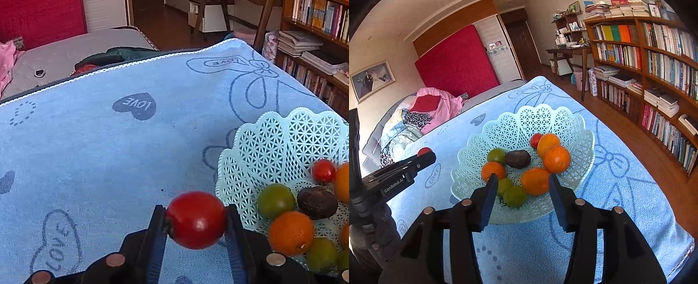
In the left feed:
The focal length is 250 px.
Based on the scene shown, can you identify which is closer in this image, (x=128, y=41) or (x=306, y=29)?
(x=306, y=29)

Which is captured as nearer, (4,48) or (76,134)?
(76,134)

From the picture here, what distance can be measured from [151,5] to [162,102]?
5319 mm

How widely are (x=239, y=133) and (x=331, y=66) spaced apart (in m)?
1.515

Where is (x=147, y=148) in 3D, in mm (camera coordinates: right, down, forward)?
(-33, 8, 303)

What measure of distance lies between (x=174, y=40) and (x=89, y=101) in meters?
2.761

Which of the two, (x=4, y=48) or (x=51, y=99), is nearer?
(x=51, y=99)

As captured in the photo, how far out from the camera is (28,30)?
2.370 meters

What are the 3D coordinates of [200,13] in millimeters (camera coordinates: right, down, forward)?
(265, -1461, 2576)

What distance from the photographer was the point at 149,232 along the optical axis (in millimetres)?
98

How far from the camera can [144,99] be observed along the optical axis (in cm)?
38.5

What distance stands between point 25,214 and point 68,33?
9.690 feet

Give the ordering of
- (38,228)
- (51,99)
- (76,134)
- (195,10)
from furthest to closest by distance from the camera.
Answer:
(195,10) > (51,99) > (76,134) > (38,228)

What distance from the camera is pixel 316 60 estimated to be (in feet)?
4.666

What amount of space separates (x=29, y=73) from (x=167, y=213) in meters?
1.704

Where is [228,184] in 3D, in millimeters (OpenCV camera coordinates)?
(45, 35, 206)

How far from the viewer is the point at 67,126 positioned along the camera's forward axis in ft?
1.138

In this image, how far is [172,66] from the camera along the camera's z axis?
469mm

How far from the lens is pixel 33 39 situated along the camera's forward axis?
2.445 metres

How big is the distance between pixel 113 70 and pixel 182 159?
0.936ft

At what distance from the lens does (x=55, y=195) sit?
0.255 metres

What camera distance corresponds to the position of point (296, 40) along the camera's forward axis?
1.491m

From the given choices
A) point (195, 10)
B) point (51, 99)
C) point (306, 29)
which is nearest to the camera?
point (51, 99)
